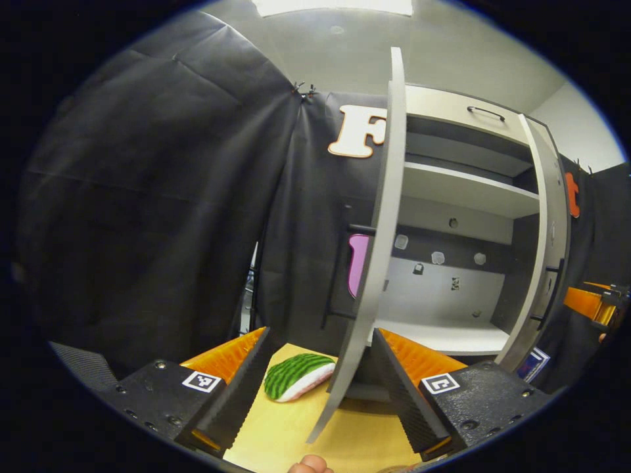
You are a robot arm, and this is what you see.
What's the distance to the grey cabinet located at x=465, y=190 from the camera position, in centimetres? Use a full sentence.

From the lens, the grey cabinet located at x=465, y=190 is about 45.1 cm away.

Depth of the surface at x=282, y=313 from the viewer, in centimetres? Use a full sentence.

The surface at x=282, y=313 lies at roughly 80.7 cm from the camera.

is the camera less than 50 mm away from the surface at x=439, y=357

No.

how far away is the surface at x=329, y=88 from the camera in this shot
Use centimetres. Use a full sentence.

The camera sees the surface at x=329, y=88 at a depth of 86.0 cm.

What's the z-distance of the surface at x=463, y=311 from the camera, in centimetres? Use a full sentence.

The surface at x=463, y=311 appears at a camera distance of 54.9 cm.

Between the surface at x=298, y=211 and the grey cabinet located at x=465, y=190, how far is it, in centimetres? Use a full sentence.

The vector from the grey cabinet located at x=465, y=190 to the surface at x=298, y=211 has a length of 59.4 cm.

